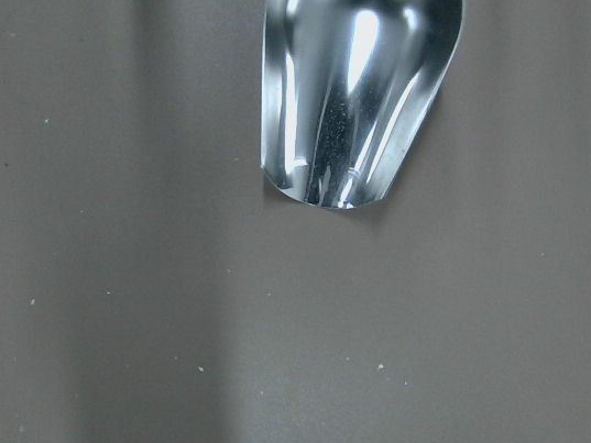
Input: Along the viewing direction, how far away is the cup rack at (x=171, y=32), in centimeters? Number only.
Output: Not in frame.
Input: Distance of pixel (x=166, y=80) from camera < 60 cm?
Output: Yes.
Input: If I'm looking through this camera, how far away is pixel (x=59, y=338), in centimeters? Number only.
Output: 28.6
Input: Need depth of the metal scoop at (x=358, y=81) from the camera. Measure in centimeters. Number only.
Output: 26.2
